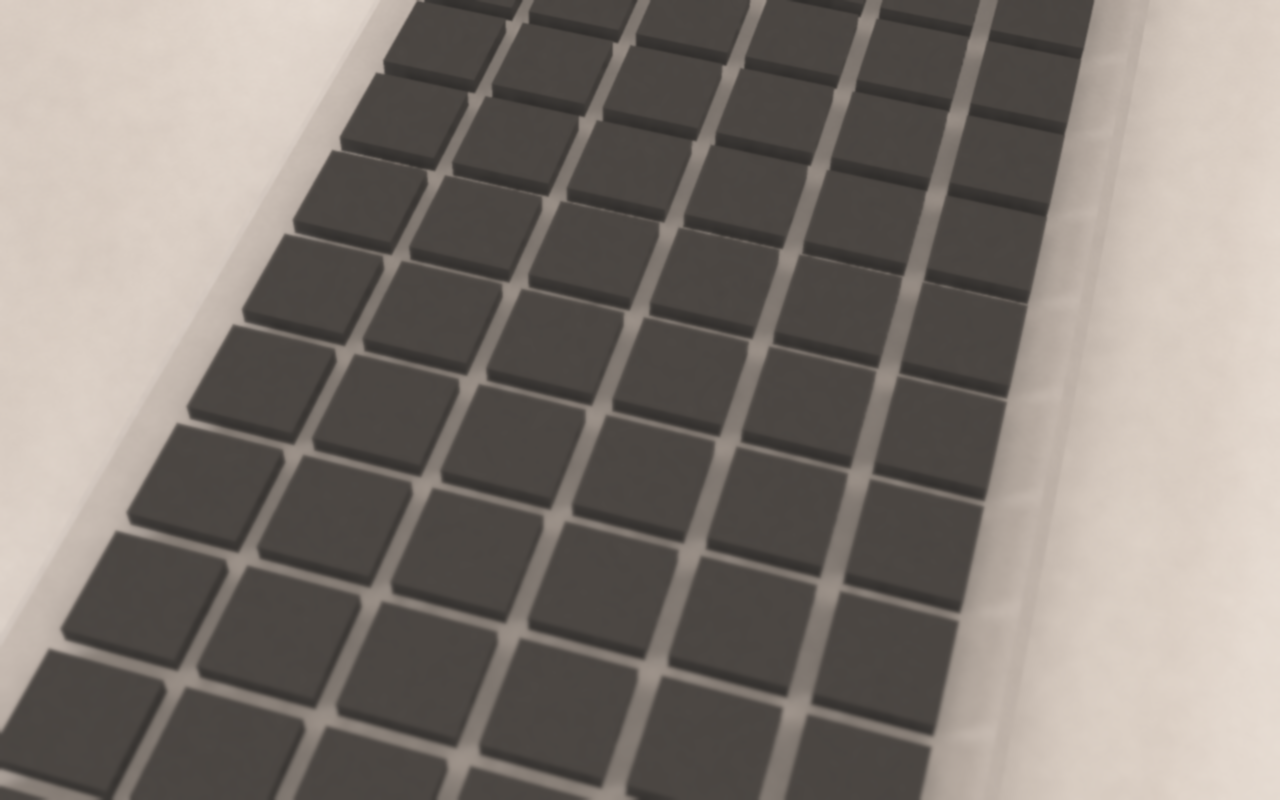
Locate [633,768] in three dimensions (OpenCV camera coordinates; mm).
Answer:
(-1, 45, 228)

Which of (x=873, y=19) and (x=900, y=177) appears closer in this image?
(x=900, y=177)

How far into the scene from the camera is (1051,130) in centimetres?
30.2

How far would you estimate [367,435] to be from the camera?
0.849 ft

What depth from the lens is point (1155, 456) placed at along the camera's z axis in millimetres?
280

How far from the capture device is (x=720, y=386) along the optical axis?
10.44 inches

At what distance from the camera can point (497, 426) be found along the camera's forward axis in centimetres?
26.0

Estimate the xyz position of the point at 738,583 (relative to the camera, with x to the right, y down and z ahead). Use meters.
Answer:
(0.013, 0.024, 0.245)

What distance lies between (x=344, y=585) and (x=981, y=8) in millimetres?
155

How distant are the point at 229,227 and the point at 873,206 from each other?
0.106m

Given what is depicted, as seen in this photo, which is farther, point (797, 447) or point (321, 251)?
point (321, 251)

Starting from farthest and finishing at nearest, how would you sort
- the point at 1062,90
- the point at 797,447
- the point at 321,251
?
the point at 1062,90
the point at 321,251
the point at 797,447

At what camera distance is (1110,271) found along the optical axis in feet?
0.995

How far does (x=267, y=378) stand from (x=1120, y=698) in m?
0.127

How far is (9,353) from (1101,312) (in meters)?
0.173

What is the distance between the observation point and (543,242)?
0.282 m

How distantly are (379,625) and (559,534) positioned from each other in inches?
1.11

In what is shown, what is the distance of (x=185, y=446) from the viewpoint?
0.843 feet

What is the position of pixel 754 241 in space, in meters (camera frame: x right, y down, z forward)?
(0.018, -0.024, 0.286)

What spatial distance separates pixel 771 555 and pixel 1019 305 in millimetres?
59

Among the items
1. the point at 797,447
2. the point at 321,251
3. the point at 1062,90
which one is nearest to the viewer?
the point at 797,447

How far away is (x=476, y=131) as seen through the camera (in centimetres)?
29.7

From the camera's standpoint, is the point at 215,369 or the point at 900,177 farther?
the point at 900,177
